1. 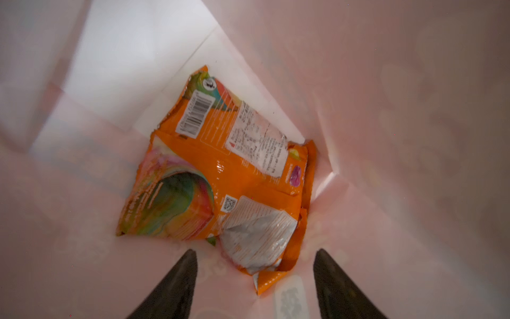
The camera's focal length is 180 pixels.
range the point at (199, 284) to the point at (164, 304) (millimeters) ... 114
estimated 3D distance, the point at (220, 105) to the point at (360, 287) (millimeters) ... 198
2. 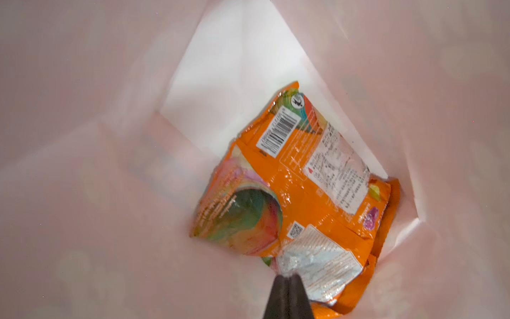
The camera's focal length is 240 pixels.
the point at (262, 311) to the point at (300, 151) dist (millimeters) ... 122
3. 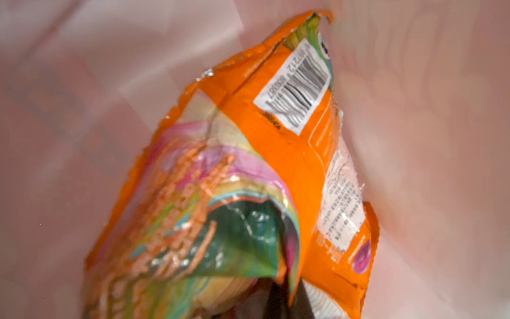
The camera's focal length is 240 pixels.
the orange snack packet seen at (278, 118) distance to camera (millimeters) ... 86
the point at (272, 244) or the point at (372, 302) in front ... point at (272, 244)
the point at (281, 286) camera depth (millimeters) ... 83
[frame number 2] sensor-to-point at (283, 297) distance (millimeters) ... 80
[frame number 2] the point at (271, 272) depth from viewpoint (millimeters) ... 216
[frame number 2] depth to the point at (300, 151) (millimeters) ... 195
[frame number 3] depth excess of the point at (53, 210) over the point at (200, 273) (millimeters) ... 220
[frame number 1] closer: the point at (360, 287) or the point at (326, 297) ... point at (326, 297)
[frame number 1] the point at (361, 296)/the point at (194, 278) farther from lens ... point at (194, 278)
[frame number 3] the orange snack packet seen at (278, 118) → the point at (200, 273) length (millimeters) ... 52
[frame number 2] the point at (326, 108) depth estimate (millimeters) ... 202
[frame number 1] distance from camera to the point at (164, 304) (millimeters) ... 63
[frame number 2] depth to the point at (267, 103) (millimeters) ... 200
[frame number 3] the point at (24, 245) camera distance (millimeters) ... 282
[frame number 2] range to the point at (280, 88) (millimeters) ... 195
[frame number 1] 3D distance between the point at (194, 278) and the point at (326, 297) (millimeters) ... 65
